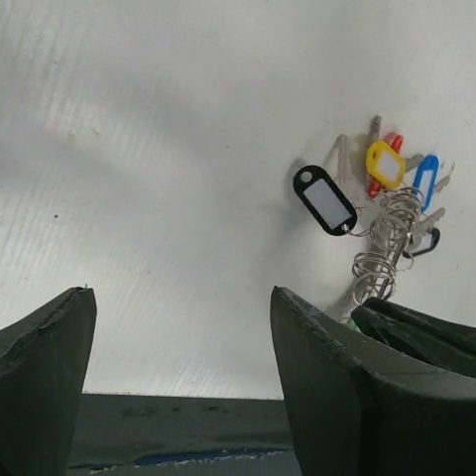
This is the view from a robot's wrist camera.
**To grab the black tag located at (x=317, y=190), should the gripper move toward the right or left side of the image? Answer in JSON.**
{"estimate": "right"}

**The black tag located at (x=317, y=190) would end up on which side, left or right, if the picture were turned through 360°? Answer in JSON.**
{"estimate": "right"}

**Would you need to add to the yellow tag located at (x=385, y=163)'s x-coordinate to reach the centre's x? Answer in JSON.**
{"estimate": "no"}

